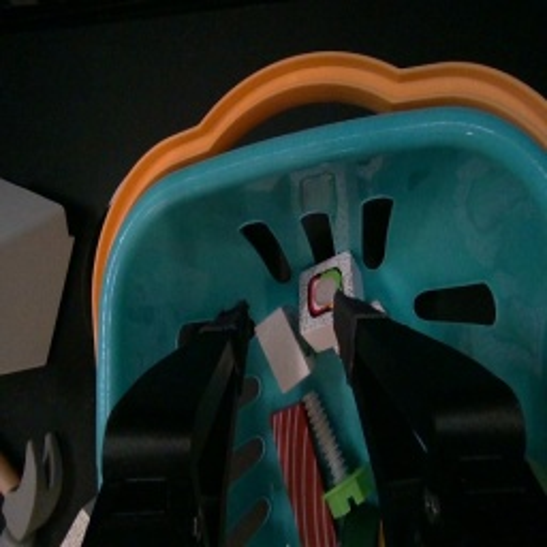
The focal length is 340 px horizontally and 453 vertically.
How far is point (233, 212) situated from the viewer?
163mm

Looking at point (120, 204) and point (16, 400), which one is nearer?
point (120, 204)

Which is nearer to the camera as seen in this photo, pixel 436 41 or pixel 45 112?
pixel 436 41

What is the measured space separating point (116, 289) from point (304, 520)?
180 millimetres

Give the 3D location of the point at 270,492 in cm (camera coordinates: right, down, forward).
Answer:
(-0.2, 12.3, 25.2)

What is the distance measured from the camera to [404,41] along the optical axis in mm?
246

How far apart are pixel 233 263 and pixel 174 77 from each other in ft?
0.56

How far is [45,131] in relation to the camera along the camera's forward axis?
33.5 centimetres

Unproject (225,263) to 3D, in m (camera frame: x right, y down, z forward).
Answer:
(-0.028, -0.005, 0.198)

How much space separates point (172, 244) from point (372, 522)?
0.18 m

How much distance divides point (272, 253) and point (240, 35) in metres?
0.15

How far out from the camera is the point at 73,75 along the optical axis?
0.33 m

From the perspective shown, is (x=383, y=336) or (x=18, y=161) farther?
(x=18, y=161)

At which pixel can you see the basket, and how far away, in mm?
[172,257], 164 mm

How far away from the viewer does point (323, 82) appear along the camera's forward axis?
0.439ft

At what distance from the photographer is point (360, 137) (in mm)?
128

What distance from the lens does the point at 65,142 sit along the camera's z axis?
0.33 metres

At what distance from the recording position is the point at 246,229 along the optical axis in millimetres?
184
